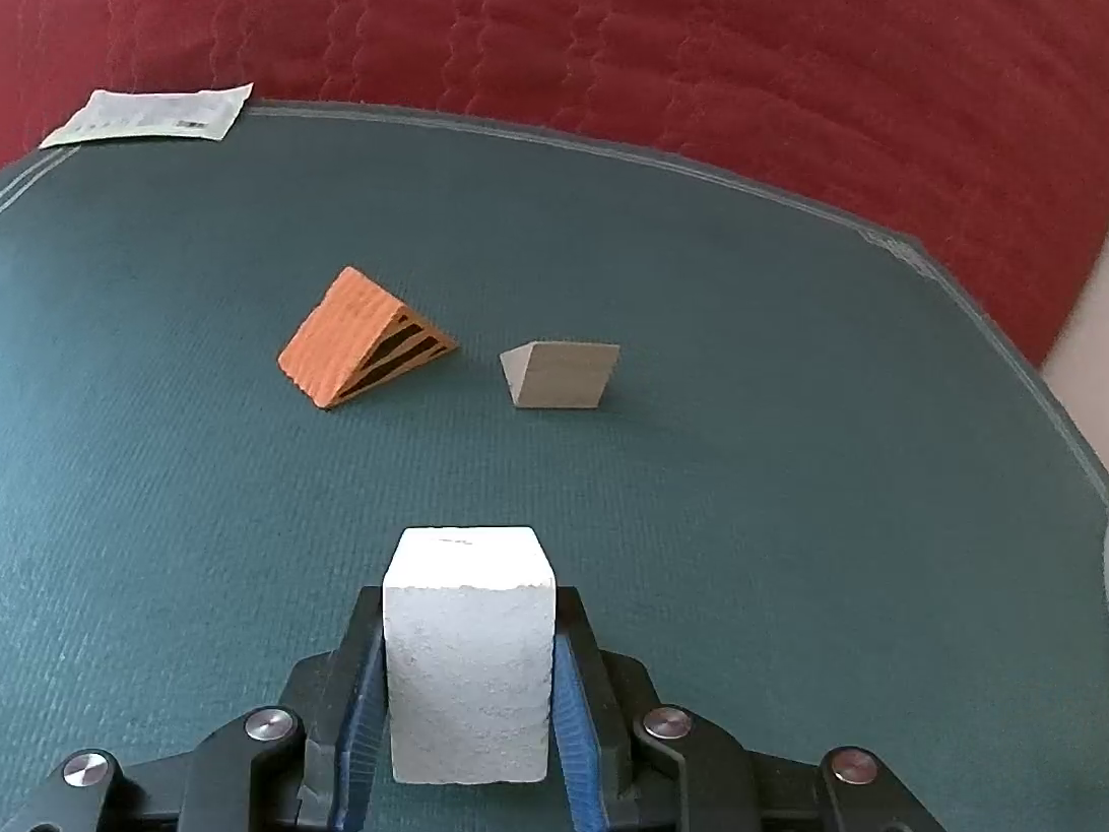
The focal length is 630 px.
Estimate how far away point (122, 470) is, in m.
0.163
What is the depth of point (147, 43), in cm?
39.8
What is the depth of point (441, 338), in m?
0.217
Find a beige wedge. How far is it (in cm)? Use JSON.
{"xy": [563, 374], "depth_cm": 20.0}
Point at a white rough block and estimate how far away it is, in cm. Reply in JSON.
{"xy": [467, 667], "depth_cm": 10.4}
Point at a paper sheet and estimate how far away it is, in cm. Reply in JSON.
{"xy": [149, 114], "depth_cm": 36.6}
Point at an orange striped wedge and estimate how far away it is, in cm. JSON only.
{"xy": [360, 335], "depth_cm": 19.2}
